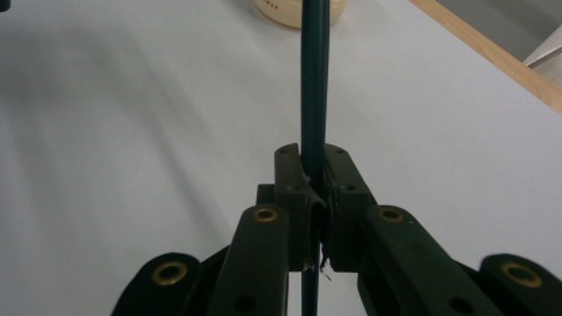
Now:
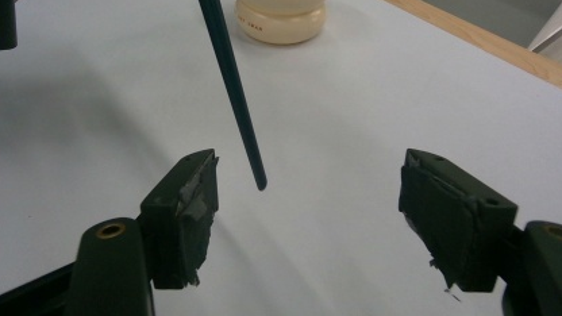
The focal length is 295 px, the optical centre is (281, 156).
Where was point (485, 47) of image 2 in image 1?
[495, 63]
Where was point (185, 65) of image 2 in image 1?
[191, 35]
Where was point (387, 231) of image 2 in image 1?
hidden
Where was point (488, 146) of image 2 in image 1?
[491, 167]
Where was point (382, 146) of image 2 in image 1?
[390, 153]
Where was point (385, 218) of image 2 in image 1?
hidden
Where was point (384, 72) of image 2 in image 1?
[397, 74]
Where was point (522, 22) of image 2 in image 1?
[520, 38]
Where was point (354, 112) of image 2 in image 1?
[364, 113]
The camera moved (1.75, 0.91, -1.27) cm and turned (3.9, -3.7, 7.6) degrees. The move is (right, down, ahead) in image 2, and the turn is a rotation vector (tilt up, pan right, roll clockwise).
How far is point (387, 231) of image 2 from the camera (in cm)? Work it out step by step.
Match in image 1: hidden, so can't triangulate
Depth ≈ 18.6 cm
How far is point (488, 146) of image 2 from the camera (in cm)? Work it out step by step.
Match in image 1: (491, 167)
Lens distortion: small
Without the rotation = (491, 167) rotated by (-3.9, 3.7, -7.6) degrees = (522, 157)
Disparity in x = 522 - 488 = 34 px
Pixels from centre = 522 - 281 = 241 px
Depth = (focal length * move right - pixels from centre * move ahead) / disparity = (295 * 1.75 - 241 * (-1.27)) / 34 = (516.25 - (-306.07)) / 34 = 822.32 / 34 = 24.2 cm
